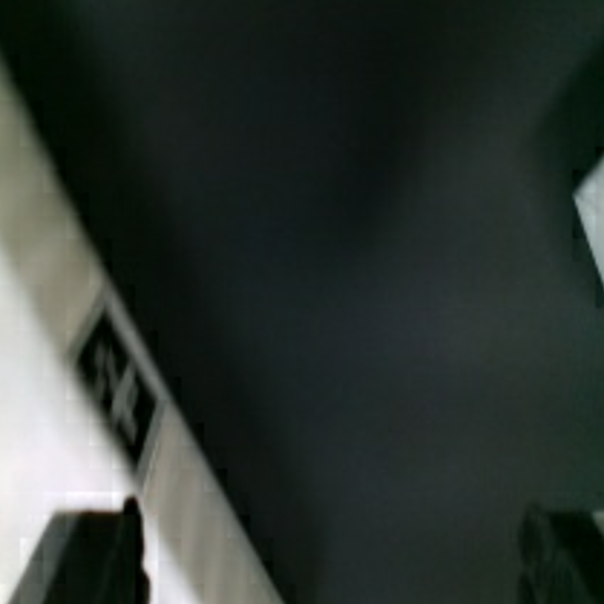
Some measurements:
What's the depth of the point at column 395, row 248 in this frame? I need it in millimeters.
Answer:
around 131 mm
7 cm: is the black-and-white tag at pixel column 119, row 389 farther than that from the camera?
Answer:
yep
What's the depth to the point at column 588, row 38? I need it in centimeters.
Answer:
around 12.4 cm
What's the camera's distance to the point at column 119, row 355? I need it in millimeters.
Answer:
around 128 mm
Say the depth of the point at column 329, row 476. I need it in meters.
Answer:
around 0.143 m
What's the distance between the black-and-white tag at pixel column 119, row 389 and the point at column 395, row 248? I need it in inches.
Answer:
around 3.2 in
